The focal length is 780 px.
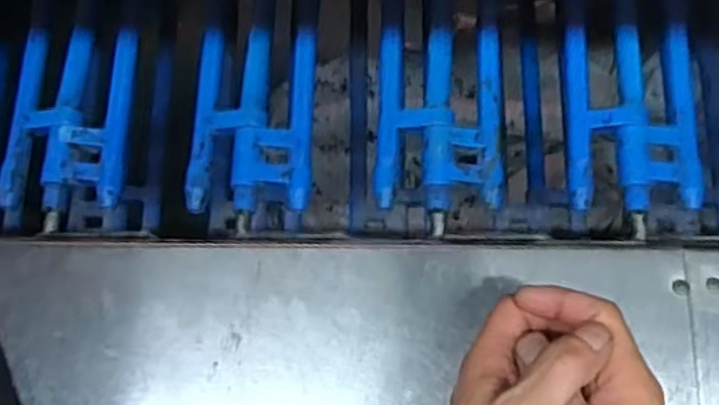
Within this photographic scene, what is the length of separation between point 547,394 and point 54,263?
0.36 m

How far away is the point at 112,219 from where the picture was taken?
2.662 feet

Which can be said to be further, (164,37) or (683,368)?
(164,37)

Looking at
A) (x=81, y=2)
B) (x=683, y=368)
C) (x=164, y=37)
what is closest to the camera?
(x=683, y=368)

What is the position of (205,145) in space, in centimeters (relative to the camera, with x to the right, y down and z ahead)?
(-11.8, -4.3, 60.2)

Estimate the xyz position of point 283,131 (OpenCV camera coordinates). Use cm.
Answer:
(-5.8, -5.3, 59.3)

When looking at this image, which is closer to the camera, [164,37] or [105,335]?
[105,335]

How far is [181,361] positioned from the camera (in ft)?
1.65

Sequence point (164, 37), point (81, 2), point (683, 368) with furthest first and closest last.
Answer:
point (164, 37), point (81, 2), point (683, 368)

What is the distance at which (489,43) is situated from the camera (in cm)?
60.7

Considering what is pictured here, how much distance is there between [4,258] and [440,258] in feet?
0.98

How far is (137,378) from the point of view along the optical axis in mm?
503

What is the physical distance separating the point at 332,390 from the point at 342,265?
82mm

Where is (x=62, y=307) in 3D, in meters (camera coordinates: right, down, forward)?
(-0.201, 0.072, 0.528)

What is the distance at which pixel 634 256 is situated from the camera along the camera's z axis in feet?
1.67

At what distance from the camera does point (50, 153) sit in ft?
1.95

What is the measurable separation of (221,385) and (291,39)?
0.922ft

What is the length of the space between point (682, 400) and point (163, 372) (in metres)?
0.33

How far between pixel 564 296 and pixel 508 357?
41 millimetres

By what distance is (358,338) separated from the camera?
1.639 feet

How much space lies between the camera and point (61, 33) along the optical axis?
0.65 m

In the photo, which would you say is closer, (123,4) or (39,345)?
(39,345)

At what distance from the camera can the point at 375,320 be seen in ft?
1.65
